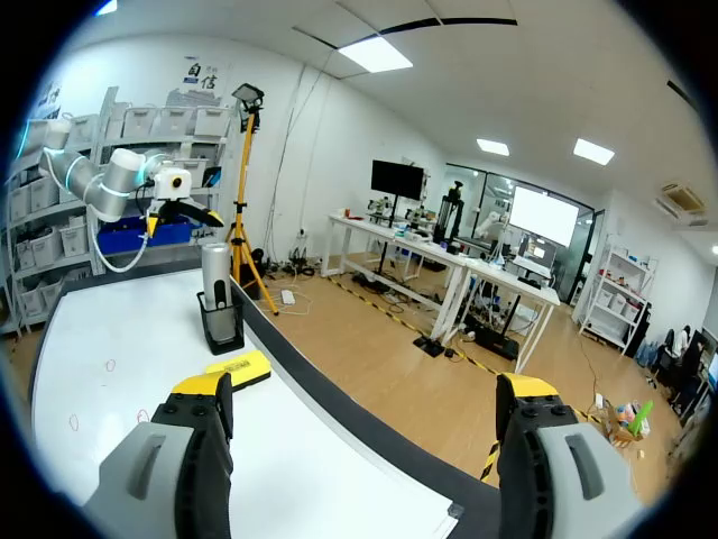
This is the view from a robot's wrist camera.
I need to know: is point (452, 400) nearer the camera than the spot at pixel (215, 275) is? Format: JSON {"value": false}
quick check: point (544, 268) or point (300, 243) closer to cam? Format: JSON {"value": "point (544, 268)"}
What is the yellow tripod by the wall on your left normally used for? It is normally used to hold up equipment, such as a light, at a steady height.
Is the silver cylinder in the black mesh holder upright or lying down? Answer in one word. Upright
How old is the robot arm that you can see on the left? I can't tell how old the arm is from this photo.
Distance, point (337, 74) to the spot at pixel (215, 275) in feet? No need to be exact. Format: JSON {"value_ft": 11}
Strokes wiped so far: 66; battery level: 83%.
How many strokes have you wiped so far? 66 strokes
